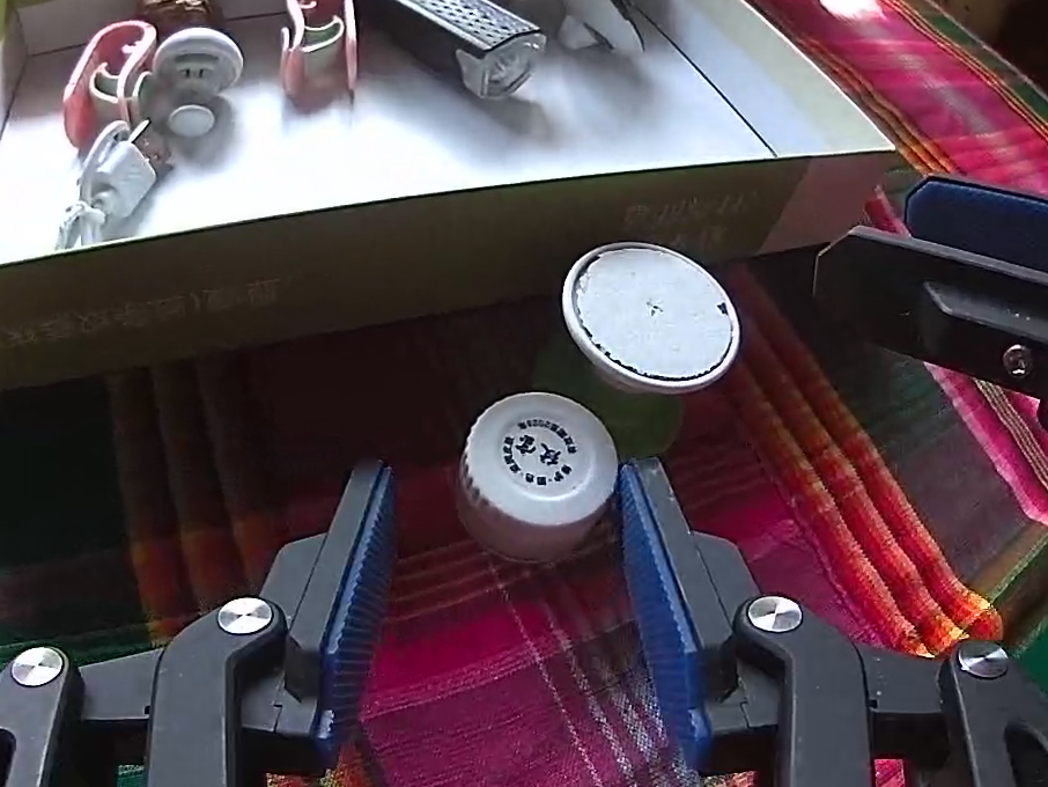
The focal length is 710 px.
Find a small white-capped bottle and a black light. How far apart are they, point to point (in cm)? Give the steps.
Small white-capped bottle: pixel (534, 475), depth ≈ 11.7 cm
Black light: pixel (462, 29), depth ≈ 19.8 cm
Difference in the image plane ≈ 10.9 cm
Depth difference = 19.8 − 11.7 = 8.1 cm
Total distance = √(difference in the image plane² + depth difference²) = √(10.9² + 8.1²) = 13.6 cm
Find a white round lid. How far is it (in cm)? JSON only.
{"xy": [647, 318], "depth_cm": 12.6}
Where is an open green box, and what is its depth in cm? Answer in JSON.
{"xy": [323, 299], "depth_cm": 13.6}
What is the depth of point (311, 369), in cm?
14.4
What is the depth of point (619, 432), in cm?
13.2
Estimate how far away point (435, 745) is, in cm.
10.0
